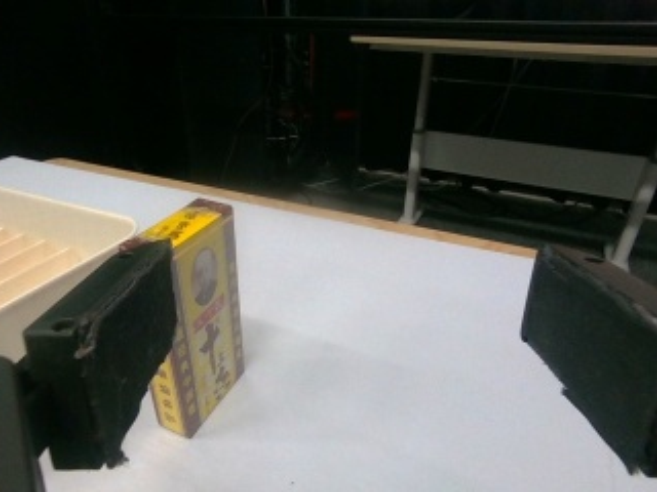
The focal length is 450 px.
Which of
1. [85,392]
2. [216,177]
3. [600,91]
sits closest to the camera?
[85,392]

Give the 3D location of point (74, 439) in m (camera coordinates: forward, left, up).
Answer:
(0.063, 0.037, -0.029)

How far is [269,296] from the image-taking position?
1.210ft

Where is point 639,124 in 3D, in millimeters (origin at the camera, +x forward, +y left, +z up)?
(1620, -1094, 431)

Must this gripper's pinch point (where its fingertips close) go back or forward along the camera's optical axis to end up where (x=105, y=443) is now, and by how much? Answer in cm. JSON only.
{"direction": "back", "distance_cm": 4.8}

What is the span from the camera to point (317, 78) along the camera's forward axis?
1800mm

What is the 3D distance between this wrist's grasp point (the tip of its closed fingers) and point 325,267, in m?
0.295

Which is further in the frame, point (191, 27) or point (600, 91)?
point (600, 91)

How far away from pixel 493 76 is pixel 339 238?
1.519m

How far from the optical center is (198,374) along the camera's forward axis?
0.783 feet

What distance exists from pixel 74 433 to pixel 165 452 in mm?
204

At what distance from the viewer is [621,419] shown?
0.240ft

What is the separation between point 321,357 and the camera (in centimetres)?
30.9

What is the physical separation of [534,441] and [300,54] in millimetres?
1726

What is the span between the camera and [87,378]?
61 millimetres

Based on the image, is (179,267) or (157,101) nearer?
(179,267)

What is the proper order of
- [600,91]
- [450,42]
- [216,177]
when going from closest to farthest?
[450,42] < [600,91] < [216,177]

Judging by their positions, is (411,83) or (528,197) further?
(528,197)

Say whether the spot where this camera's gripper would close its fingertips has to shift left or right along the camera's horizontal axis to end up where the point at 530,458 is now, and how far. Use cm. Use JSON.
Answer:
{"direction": "right", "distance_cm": 10.7}

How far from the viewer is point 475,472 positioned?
0.783 ft

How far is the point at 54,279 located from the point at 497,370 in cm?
27.4

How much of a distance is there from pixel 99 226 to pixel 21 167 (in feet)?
1.526

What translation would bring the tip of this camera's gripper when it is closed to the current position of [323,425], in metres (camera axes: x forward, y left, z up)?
(0.148, 0.006, -0.098)

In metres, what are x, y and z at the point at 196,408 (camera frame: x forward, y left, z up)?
(0.245, 0.074, -0.091)

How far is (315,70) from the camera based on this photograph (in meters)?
1.781

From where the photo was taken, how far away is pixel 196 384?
0.240 metres

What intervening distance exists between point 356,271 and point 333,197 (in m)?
1.587
